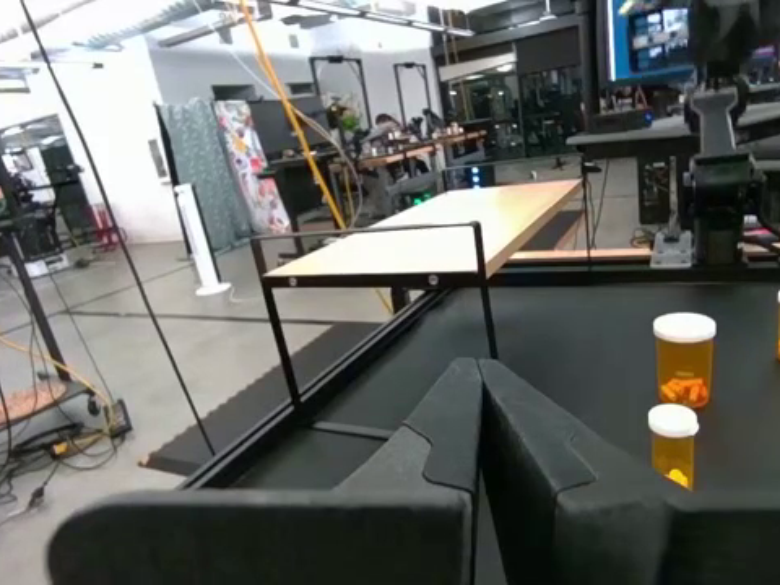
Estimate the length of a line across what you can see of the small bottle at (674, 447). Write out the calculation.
Real span ≈ 2.3 cm
Edge pixels: (652, 447), (694, 447)
Apparent span = 694 - 652 = 42 px
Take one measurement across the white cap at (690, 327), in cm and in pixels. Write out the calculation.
Real span ≈ 4.5 cm
Edge pixels: (654, 327), (715, 327)
Apparent span = 715 - 654 = 61 px
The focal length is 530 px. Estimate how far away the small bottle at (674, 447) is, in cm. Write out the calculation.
Depth = focal length · real span / apparent span = 530 · 2.3 / 42 = 29.0 cm
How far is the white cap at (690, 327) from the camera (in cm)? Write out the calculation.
Depth = focal length · real span / apparent span = 530 · 4.5 / 61 = 39.1 cm
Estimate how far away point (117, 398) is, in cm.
273.0
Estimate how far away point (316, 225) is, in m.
4.899
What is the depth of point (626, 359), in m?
0.520
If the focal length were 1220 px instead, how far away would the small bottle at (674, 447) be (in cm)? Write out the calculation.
Depth = focal length · real span / apparent span = 1220 · 2.3 / 42 = 66.8 cm
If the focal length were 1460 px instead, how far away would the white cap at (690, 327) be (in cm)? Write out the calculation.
Depth = focal length · real span / apparent span = 1460 · 4.5 / 61 = 107.7 cm
